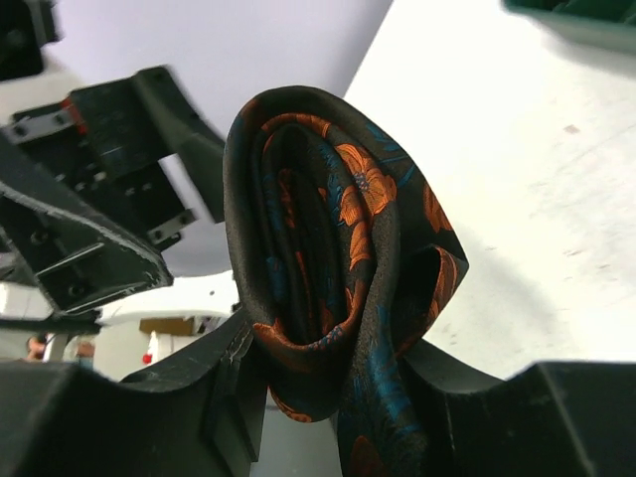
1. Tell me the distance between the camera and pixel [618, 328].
11.7 inches
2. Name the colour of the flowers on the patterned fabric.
Orange
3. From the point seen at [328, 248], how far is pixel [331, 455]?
21.4 inches
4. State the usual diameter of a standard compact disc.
About 12 centimetres
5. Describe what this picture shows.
A black gripper holds a rolled piece of dark floral fabric above a white, speckled surface, with another black mechanical gripper or arm at the left and a blurry room behind.
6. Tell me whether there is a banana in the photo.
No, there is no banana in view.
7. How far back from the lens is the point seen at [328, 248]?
4.6 inches
